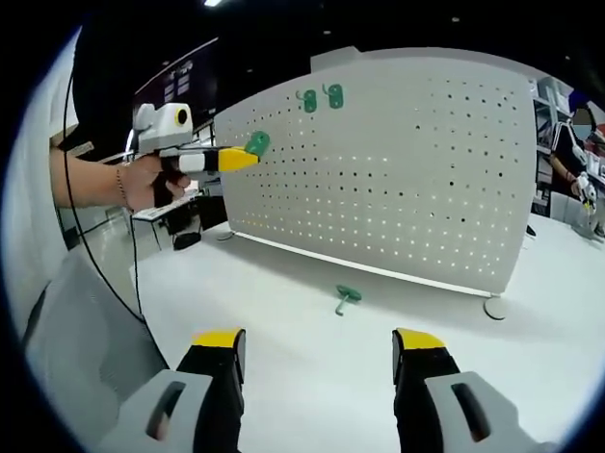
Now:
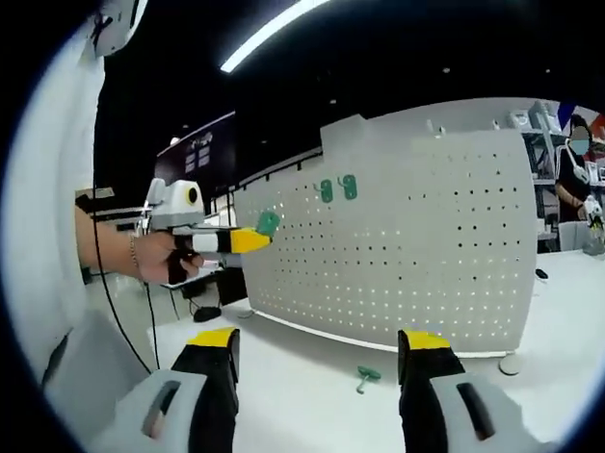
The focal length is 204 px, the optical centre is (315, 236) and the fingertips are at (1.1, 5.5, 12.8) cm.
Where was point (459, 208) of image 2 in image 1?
[453, 129]
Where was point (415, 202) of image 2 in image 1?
[407, 121]
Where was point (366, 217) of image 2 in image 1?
[352, 129]
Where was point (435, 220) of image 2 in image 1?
[428, 139]
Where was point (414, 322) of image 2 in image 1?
[397, 256]
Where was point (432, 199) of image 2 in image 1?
[425, 115]
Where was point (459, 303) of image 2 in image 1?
[447, 228]
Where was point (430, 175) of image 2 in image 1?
[424, 94]
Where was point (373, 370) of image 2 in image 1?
[353, 290]
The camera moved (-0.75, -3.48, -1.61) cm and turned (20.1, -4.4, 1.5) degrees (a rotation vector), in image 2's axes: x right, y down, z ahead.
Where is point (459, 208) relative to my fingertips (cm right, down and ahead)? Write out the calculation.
Same point in image 1: (453, 129)
Lens distortion: too large to triangulate
Estimated depth ≈ 24.8 cm
Right of the camera ≈ 21.4 cm
Down from the camera ≈ -4.2 cm
From the fingertips = (right, down, depth) − fingertips = (21.4, -4.2, 24.8) − (1.1, 5.5, 12.8) = (20.3, -9.7, 12.0) cm
Would the fingertips close on that exact spot? no
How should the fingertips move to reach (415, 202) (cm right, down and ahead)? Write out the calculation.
Same point in image 1: (407, 121)
Lens distortion: too large to triangulate
Estimated depth ≈ 29.0 cm
Right of the camera ≈ 15.7 cm
Down from the camera ≈ -5.3 cm
From the fingertips = (right, down, depth) − fingertips = (15.7, -5.3, 29.0) − (1.1, 5.5, 12.8) = (14.6, -10.8, 16.2) cm
Would the fingertips close on that exact spot? no
